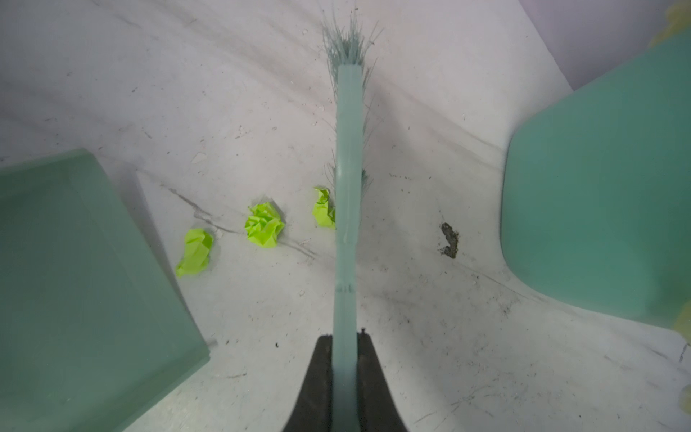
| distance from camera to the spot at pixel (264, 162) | 19.7cm |
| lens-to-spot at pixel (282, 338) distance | 18.2cm |
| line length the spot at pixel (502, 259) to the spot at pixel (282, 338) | 22.2cm |
